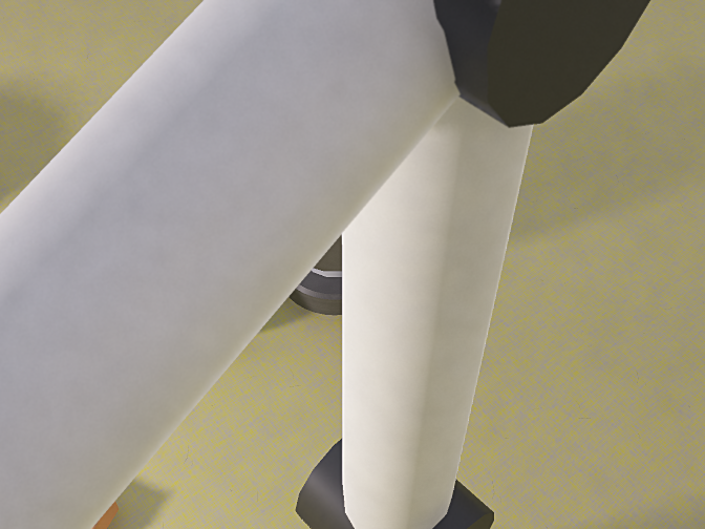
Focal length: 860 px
Depth of point (452, 501) minus depth of point (351, 194)?
a. 316 mm
b. 197 mm
-> a
Find the depth of point (669, 271).
a. 969 mm
b. 445 mm
c. 2109 mm
d. 205 mm
-> a
What is the Euclidean distance between point (404, 14) and point (361, 413)?
a. 64 mm
b. 127 mm
c. 251 mm
-> c
